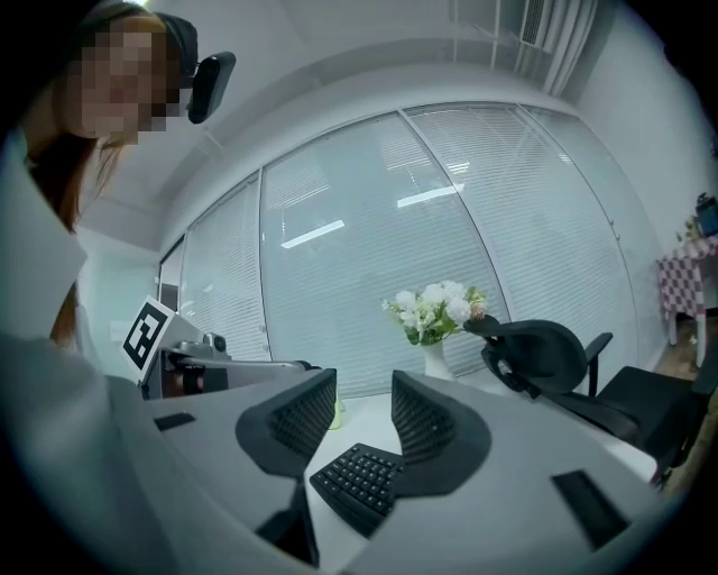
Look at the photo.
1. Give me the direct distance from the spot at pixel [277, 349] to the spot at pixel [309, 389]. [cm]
80.9 centimeters
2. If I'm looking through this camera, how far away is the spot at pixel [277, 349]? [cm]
74.1 centimeters
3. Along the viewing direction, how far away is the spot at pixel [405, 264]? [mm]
655 millimeters
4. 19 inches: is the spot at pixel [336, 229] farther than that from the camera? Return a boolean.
True
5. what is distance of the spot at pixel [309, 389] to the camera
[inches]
3.0 inches
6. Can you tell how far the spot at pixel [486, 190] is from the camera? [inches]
23.6 inches
